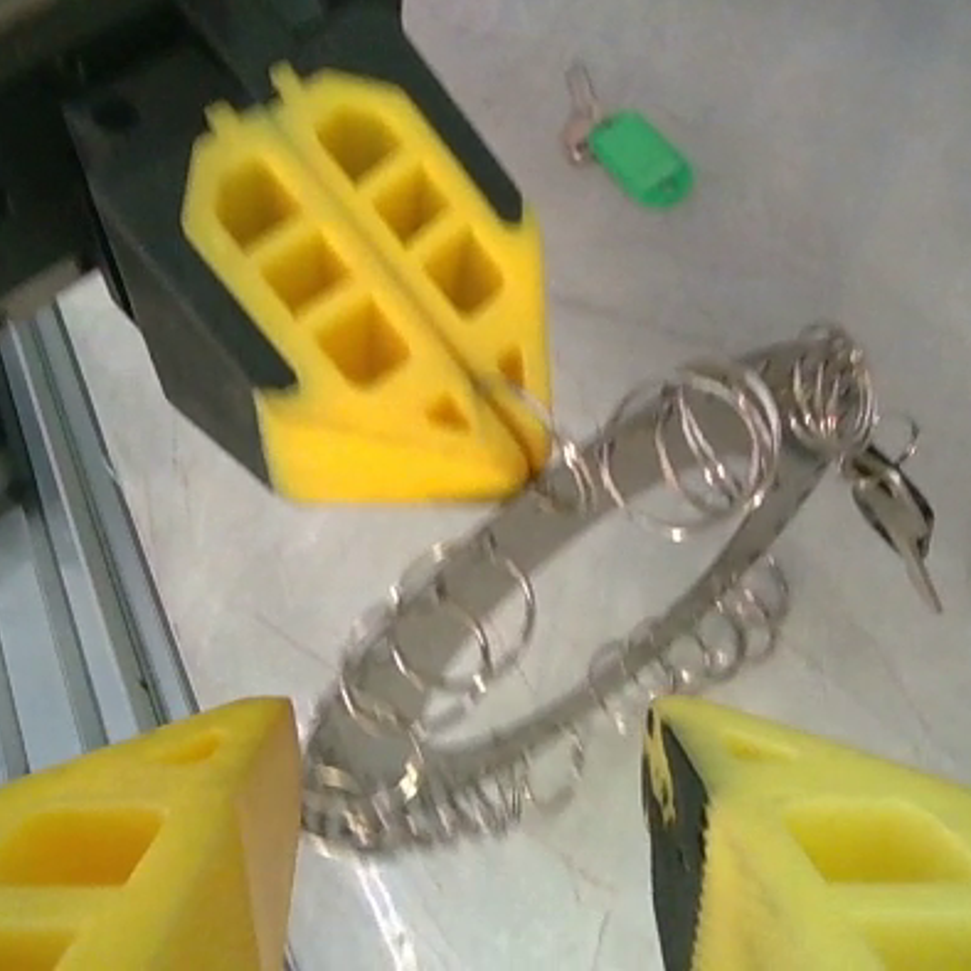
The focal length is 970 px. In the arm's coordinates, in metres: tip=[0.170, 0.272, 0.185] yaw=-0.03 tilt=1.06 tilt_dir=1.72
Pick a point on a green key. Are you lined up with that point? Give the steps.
Green key: pixel (637, 158)
Going straight down, the gripper lands at: (693, 898)
Gap right in the image ≈ 0.013 m (measured in the arm's xy plane; from this camera angle, the point appears left of the landing spot)
Gap up in the image ≈ 0.232 m
Image right, in the arm's axes = (cos(yaw), sin(yaw)) = (cos(-0.03), sin(-0.03)) = (1.000, -0.030)
Image up, in the arm's axes = (-sin(yaw), cos(yaw)) = (0.030, 1.000)
Move = gap right × image right + gap up × image up = 0.013 × (1.000, -0.030) + 0.232 × (0.030, 1.000) = (0.020, 0.232) m
New position = tip + move = (0.170, 0.272) + (0.020, 0.232) = (0.190, 0.504) m
Length of the move = √(0.020² + 0.232²) = 0.233 m
Lined up (within 0.02 m)? 0.233 ≥ 0.02, so no
